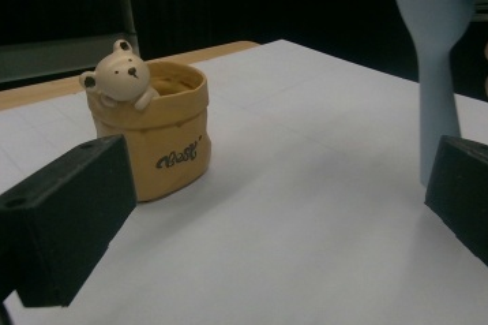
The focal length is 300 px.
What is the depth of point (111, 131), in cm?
18.2
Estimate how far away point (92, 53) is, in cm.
151.5
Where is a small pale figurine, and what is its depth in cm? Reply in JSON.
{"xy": [117, 79], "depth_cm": 15.3}
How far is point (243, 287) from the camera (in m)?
0.168
